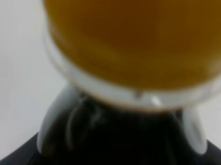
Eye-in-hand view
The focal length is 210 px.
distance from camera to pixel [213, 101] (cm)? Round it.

Approximately 30 centimetres.

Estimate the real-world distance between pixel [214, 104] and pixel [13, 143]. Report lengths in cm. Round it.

Approximately 28 centimetres.

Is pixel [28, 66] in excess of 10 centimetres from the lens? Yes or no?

Yes.

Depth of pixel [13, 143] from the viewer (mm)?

Approximately 88 millimetres.

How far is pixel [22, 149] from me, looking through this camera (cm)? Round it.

Approximately 9 centimetres.

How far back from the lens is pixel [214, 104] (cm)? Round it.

Approximately 30 centimetres.

